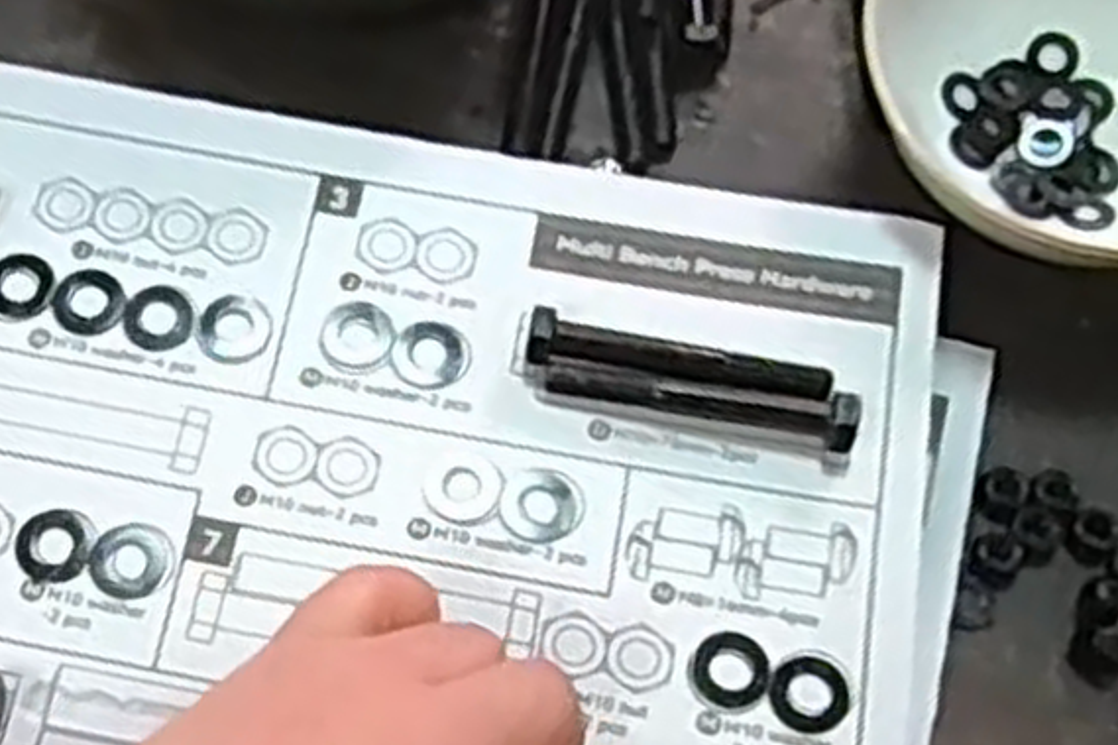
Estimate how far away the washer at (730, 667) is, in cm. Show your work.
Endpoints: (687, 672), (773, 672)
Actual span: about 2.1 cm
Span in the image = 773 - 687 = 86 px
Focal length: about 1490 px
Distance from the camera = focal length * actual span / span in the image = 1490 * 2.1 / 86 = 36.4 cm
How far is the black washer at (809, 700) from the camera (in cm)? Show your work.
Endpoints: (767, 696), (851, 697)
Actual span: about 2.1 cm
Span in the image = sqrt((851 - 767)^2 + (697 - 696)^2) = 84 px
Distance from the camera = focal length * actual span / span in the image = 1490 * 2.1 / 84 = 37.2 cm
